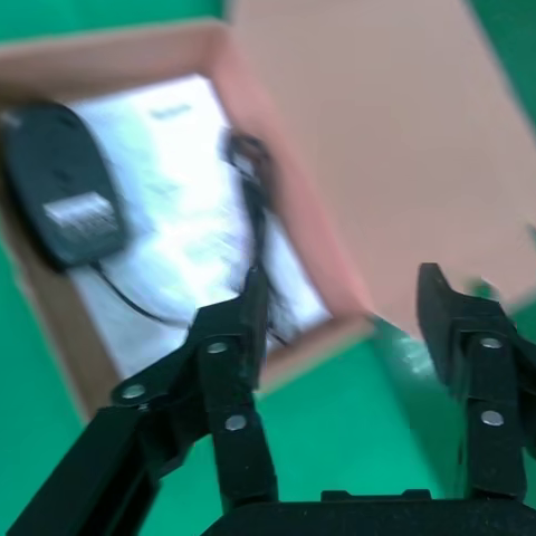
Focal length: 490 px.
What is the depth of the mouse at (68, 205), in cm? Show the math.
Physical span ≈ 10.3 cm
Edge pixels: (28, 104), (92, 263)
Span in pixels = sqrt((92 - 28)^2 + (263 - 104)^2) = 171 px
Distance from the camera = focal length * physical span / span in pixels = 490 * 10.3 / 171 = 29.5 cm
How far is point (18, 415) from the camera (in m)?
0.28
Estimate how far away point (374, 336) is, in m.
0.39
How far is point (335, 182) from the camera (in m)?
0.34
